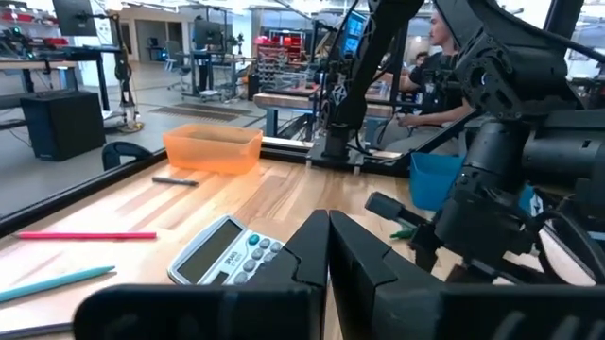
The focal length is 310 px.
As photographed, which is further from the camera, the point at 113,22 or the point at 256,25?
the point at 256,25

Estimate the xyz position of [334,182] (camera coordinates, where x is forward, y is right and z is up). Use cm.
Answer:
(62.1, 6.0, -2.1)

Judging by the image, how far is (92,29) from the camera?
11.654ft

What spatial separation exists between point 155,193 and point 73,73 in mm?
3823

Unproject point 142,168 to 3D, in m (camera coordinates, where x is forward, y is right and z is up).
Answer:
(0.614, -0.327, 0.008)

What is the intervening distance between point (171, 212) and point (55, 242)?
0.143m

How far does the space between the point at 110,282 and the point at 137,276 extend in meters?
0.026

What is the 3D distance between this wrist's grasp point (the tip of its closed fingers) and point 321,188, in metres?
0.483

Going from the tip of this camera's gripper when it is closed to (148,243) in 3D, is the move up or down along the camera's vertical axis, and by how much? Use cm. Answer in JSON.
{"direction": "down", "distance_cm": 7.2}

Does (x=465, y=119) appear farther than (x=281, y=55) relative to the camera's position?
No

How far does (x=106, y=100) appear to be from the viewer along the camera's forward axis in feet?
12.784

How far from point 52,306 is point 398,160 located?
60.7cm

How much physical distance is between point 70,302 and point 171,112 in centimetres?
470.2

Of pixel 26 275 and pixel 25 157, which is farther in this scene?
pixel 25 157

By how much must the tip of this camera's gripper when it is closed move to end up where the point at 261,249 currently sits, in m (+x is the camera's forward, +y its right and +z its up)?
(0.246, -0.060, -0.071)

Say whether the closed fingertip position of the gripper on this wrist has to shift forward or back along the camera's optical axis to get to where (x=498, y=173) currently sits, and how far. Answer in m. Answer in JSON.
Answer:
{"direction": "forward", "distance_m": 0.149}

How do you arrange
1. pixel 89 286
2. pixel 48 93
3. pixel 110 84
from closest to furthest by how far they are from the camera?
pixel 89 286
pixel 48 93
pixel 110 84

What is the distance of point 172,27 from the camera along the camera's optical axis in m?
4.930

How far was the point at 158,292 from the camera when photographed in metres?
0.034

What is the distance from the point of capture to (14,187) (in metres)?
2.348

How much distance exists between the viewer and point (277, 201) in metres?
0.528

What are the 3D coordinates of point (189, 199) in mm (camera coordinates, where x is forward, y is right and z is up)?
(514, -193, -46)

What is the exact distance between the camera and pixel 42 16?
3.318 meters

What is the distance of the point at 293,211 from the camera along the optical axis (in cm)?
50.2

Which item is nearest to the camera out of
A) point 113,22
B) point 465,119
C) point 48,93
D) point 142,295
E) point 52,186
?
point 142,295

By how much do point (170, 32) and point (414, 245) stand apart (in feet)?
18.696

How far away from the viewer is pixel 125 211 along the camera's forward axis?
18.21 inches
